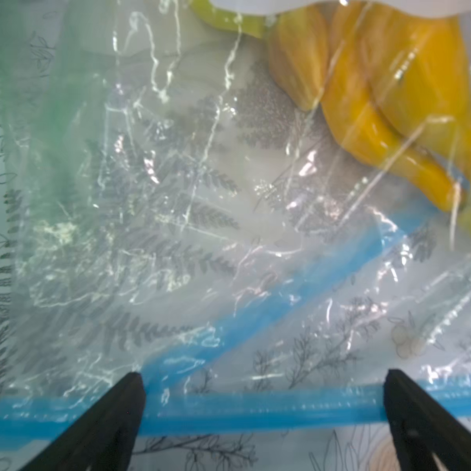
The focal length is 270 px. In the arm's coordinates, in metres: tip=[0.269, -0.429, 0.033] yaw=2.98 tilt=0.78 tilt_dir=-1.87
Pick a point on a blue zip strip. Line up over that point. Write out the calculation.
Blue zip strip: at (267, 403)
Spot straight below the gripper: (254, 374)
Gap right in the image ≈ 0.005 m
Gap up in the image ≈ -0.010 m
Image right, in the arm's axes = (cos(yaw), sin(yaw)) = (cos(2.98), sin(2.98)) = (-0.987, 0.161)
Image up, in the arm's axes = (-sin(yaw), cos(yaw)) = (-0.161, -0.987)
Move = gap right × image right + gap up × image up = 0.005 × (-0.987, 0.161) + (-0.010) × (-0.161, -0.987) = (-0.003, 0.011) m
New position = tip + move = (0.269, -0.429) + (-0.003, 0.011) = (0.266, -0.418) m
Length of the move = √((-0.003)² + 0.011²) = 0.011 m
Lined up before the move (within 0.02 m)? 0.011 < 0.02, so yes
